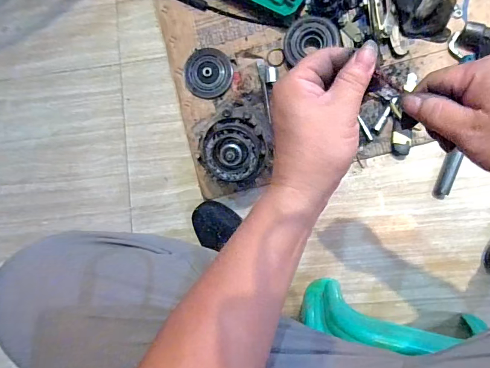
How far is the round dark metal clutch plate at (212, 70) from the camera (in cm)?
77.5
